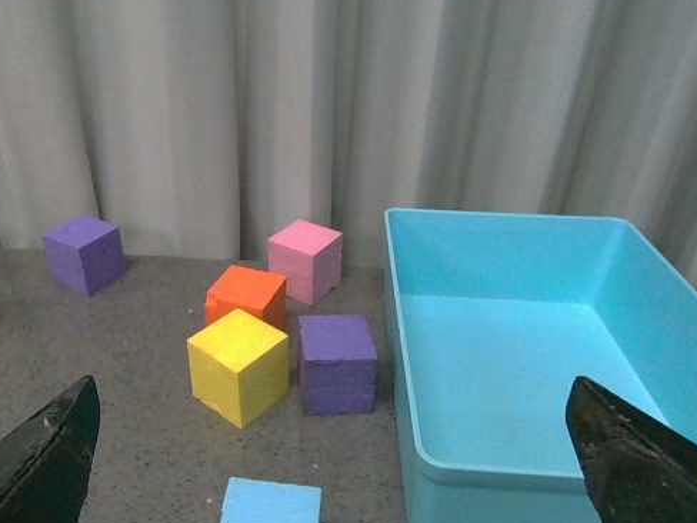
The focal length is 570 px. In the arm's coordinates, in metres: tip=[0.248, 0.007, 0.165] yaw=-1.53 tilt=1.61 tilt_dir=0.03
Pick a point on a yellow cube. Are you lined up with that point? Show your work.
Yellow cube: pixel (237, 356)
Going straight down, the gripper lands: below the picture
Gap right in the picture ~ -0.042 m
Gap up in the picture ~ 0.280 m
Picture right, in the arm's axes = (cos(yaw), sin(yaw)) = (cos(-1.53), sin(-1.53)) = (0.041, -0.999)
Picture up, in the arm's axes = (-sin(yaw), cos(yaw)) = (0.999, 0.041)
Move = gap right * picture right + gap up * picture up = -0.042 * (0.041, -0.999) + 0.280 * (0.999, 0.041) = (0.278, 0.053) m
Goal = tip + move = (0.248, 0.007) + (0.278, 0.053) = (0.526, 0.060) m
Length of the move = sqrt(0.278**2 + 0.053**2) = 0.283 m
Lined up (within 0.02 m)? 0.283 >= 0.02, so no
